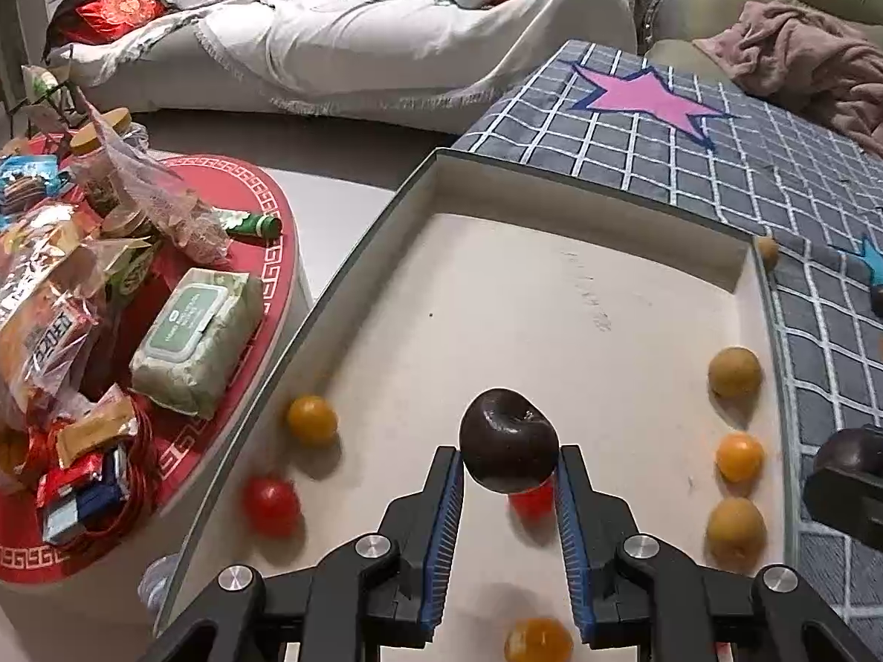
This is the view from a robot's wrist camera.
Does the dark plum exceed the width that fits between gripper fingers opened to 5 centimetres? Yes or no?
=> No.
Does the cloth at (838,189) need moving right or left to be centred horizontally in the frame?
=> Left.
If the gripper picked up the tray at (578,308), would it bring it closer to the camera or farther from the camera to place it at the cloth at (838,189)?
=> Farther.
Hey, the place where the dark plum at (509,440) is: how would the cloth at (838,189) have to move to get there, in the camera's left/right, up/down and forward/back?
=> 38.0 centimetres to the left; 20.0 centimetres down; 29.7 centimetres back.
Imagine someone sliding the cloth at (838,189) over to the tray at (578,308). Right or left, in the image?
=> Left.
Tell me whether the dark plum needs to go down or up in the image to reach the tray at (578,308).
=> Up.
